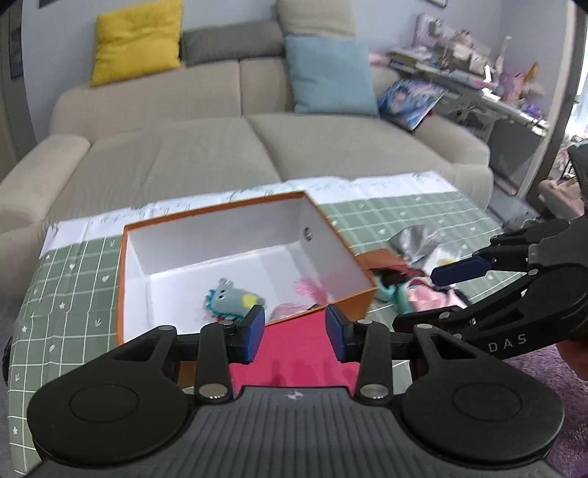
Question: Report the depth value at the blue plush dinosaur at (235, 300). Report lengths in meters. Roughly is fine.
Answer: 0.36 m.

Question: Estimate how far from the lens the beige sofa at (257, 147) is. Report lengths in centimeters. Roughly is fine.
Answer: 81 cm.

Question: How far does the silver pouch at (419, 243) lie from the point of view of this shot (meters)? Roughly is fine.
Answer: 0.48 m.

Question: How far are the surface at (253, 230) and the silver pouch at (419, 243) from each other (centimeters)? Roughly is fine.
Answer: 31 cm.

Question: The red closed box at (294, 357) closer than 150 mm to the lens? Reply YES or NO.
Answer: NO.

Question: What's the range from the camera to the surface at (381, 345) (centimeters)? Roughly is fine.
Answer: 8 cm.

